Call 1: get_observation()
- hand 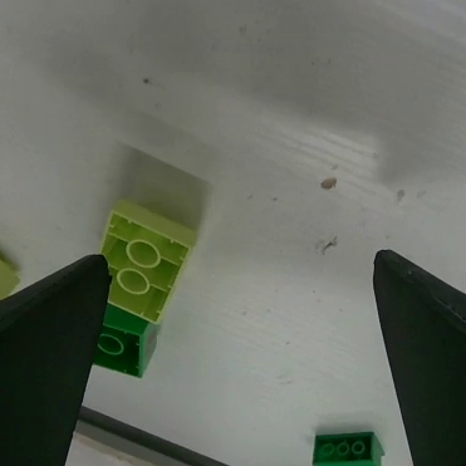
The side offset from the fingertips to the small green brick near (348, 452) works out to 5.0 cm to the right.
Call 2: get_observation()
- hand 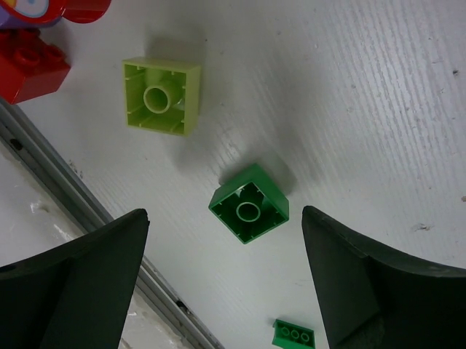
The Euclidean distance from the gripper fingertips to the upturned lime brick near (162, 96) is 6.6 cm.
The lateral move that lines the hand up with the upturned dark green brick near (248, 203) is 1.3 cm to the right.
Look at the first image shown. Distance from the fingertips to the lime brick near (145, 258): 5.1 cm.
